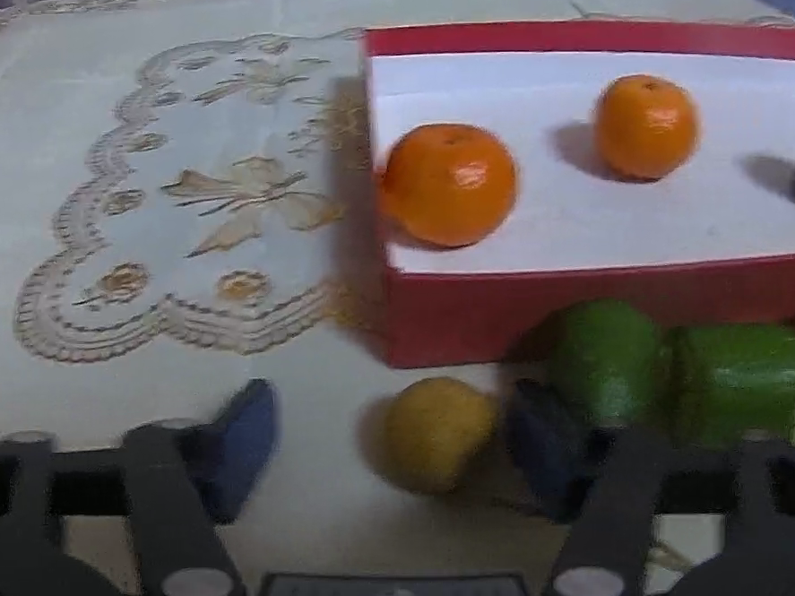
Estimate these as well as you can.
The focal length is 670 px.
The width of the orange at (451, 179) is 0.045 m.
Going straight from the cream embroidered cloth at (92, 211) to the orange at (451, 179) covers 0.147 m.
